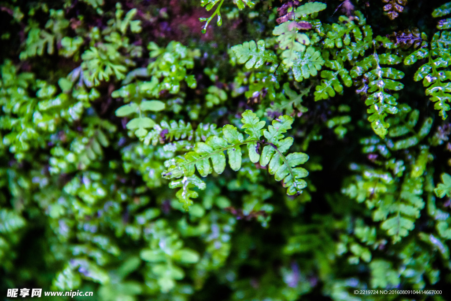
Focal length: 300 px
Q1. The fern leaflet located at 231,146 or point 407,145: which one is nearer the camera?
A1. the fern leaflet located at 231,146

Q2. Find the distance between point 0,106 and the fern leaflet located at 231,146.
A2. 6.7in

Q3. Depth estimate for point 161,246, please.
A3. 7.9in

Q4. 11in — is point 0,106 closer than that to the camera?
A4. yes

